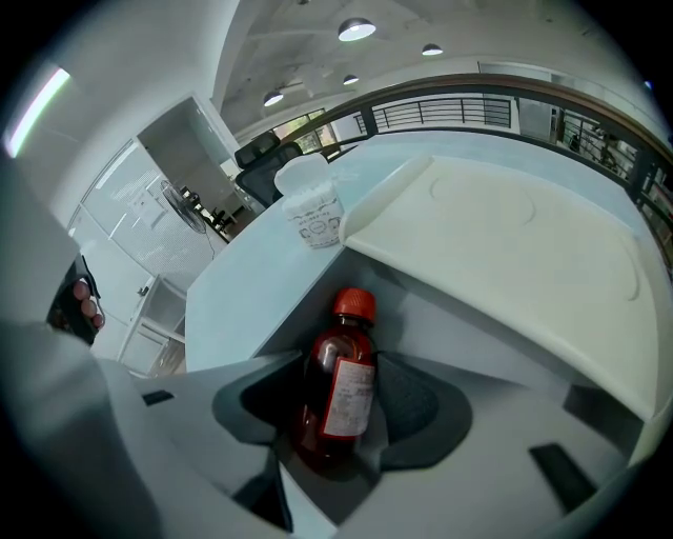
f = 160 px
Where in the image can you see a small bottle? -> column 340, row 390
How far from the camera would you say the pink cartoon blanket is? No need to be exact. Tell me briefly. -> I don't see a pink cartoon blanket.
